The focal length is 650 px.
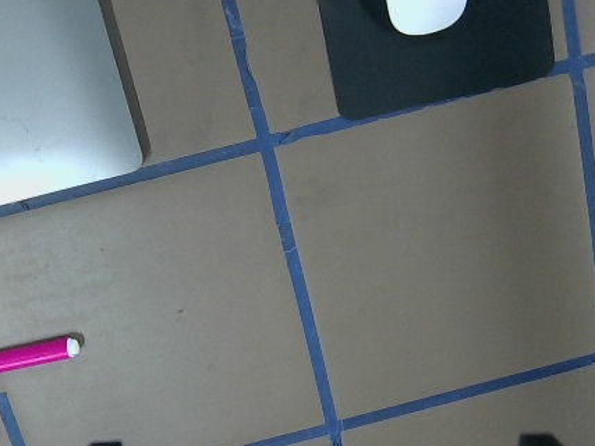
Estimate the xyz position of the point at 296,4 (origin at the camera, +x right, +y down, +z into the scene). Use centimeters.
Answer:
(-0.1, -15.1, 44.8)

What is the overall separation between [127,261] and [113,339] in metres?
0.063

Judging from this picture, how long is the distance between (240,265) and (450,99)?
0.197 meters

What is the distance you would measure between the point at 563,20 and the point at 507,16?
0.042 m

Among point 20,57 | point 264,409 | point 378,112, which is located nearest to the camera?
point 20,57

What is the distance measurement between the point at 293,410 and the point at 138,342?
135mm

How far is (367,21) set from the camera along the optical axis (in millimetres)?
456

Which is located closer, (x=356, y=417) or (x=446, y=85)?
(x=446, y=85)

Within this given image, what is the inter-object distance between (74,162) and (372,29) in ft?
0.752

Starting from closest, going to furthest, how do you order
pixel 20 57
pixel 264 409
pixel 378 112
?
pixel 20 57
pixel 378 112
pixel 264 409

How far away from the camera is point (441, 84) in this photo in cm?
47.1

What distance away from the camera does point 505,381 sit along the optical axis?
534 mm

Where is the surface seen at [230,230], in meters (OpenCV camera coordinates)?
(-0.050, 0.006, 0.478)

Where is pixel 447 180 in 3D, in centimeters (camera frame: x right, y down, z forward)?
(11.2, -3.2, 49.0)

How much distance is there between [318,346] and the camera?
1.666ft

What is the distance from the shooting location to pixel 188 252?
18.81 inches

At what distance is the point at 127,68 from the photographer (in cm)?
44.3

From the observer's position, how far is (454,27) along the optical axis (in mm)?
463

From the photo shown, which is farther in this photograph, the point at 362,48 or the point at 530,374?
the point at 530,374

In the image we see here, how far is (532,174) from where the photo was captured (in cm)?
49.7

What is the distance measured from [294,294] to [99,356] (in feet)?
0.512

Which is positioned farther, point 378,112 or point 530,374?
point 530,374

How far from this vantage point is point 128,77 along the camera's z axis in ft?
1.456
